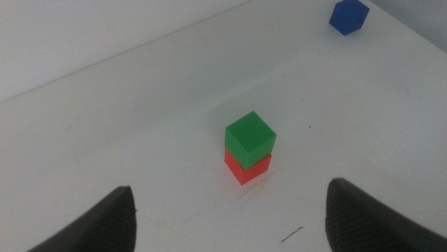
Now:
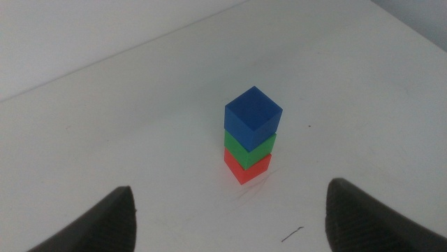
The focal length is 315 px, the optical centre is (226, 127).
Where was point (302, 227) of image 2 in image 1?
[302, 228]
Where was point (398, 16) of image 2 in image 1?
[398, 16]
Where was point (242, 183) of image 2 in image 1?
[242, 184]
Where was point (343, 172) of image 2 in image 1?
[343, 172]
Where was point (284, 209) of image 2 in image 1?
[284, 209]
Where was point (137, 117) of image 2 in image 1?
[137, 117]
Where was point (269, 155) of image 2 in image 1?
[269, 156]
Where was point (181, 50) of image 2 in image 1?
[181, 51]
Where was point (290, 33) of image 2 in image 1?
[290, 33]
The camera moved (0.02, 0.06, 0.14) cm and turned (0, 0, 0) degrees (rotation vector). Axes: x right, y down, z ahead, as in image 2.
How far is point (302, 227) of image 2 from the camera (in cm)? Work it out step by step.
Match in image 1: (302, 228)
Lens distortion: small
With the camera's turn undone = (302, 228) rotated by (0, 0, 0) degrees = (302, 228)
Shift in y = 228 − 227 = 1 px, too small to triangulate
Estimated depth ≈ 45.4 cm
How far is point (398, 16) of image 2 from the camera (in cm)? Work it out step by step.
Match in image 1: (398, 16)
Lens distortion: small
With the camera's turn undone = (398, 16) rotated by (0, 0, 0) degrees = (398, 16)
Shift in x = 398 − 398 = 0 px, too small to triangulate
Estimated depth ≈ 85.9 cm
